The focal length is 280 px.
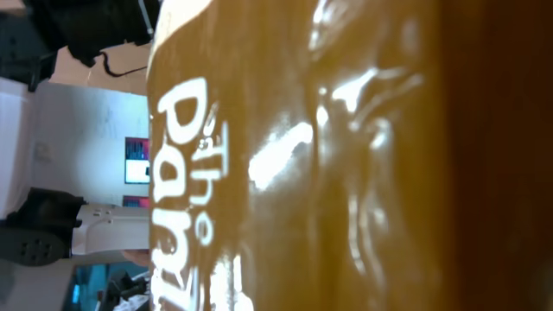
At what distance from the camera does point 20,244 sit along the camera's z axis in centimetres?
37.0

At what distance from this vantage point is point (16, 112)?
31.1 centimetres

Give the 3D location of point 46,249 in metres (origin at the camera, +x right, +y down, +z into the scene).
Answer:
(-0.313, 0.131, 0.381)

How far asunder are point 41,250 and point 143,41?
31.8 cm

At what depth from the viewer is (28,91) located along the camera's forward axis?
1.011ft

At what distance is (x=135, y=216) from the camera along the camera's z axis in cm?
43.8

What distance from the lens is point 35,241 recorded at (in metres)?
0.374

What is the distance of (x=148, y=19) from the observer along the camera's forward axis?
1.011 ft

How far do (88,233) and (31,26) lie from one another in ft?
0.904

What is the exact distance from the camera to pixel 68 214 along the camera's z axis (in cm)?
39.1

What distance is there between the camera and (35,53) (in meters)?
0.286

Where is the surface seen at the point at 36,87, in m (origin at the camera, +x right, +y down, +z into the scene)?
(-0.266, -0.074, 0.310)

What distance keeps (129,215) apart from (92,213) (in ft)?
0.164

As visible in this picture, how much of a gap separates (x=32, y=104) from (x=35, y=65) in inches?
2.00

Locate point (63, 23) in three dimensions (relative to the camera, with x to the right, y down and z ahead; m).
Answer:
(-0.218, -0.135, 0.287)

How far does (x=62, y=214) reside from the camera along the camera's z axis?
1.268 ft
